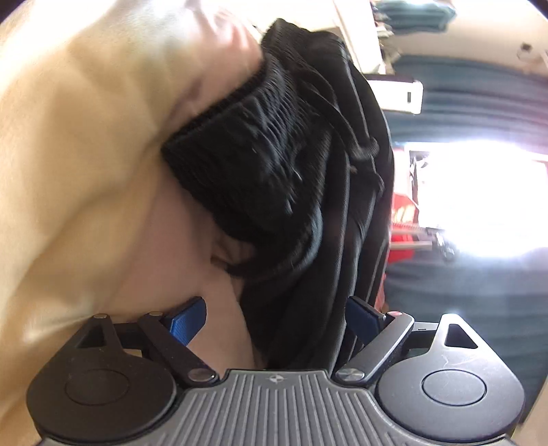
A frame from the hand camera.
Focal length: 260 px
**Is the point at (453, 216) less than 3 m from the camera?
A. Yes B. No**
A

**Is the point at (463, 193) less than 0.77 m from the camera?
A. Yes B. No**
B

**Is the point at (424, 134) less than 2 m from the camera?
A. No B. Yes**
B

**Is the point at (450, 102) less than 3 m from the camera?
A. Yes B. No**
A

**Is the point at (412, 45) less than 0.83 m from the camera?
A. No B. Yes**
A

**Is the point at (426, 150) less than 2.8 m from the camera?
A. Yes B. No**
A

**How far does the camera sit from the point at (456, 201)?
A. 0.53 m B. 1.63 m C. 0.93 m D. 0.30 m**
B

